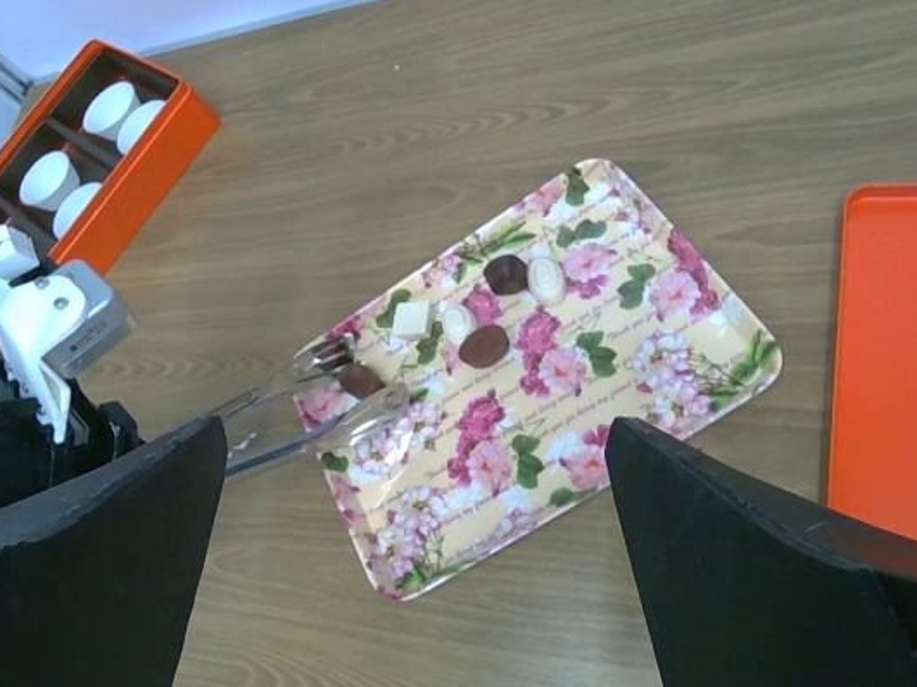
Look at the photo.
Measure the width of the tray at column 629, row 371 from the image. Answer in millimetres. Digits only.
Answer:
298
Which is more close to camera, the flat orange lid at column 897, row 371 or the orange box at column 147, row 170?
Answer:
flat orange lid
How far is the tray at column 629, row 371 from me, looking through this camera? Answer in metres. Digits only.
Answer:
0.441
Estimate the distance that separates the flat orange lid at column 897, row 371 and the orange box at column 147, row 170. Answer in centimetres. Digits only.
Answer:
64.3
